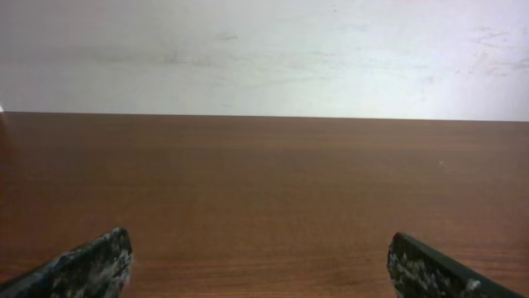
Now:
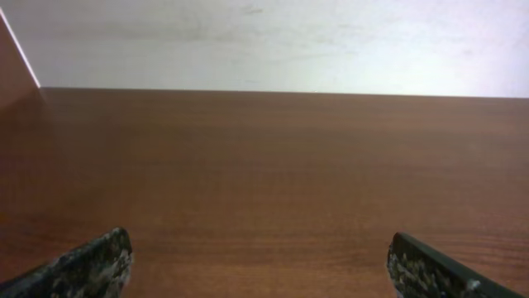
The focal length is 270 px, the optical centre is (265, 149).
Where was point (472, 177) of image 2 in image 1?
[447, 192]
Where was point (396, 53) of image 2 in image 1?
[366, 78]
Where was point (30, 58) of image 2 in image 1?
out of view
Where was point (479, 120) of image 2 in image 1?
[448, 139]
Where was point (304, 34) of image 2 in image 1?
[279, 60]
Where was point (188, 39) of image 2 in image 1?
[164, 64]
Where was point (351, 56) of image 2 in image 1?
[325, 81]
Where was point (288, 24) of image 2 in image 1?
[262, 50]
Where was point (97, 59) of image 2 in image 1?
[68, 83]
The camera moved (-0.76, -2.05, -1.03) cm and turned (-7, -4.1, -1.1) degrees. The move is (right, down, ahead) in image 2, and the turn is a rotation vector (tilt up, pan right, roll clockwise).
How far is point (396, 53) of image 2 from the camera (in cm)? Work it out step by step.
Match in image 1: (366, 78)
Lens distortion: small
Without the rotation = (366, 78) rotated by (7, 4.1, 1.1) degrees = (395, 41)
Shift in y = 41 - 53 = -12 px
Pixels from centre = 41 - 149 = -108 px
Depth = (focal length * move down - pixels from centre * move ahead) / shift = (270 * (-2.05) - (-108) * (-1.03)) / (-12) = (-553.5 - 111.24) / (-12) = -664.74 / (-12) = 55.4 cm
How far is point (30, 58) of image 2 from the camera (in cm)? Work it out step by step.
Match in image 1: out of view, so can't triangulate
Depth ≈ 59.3 cm
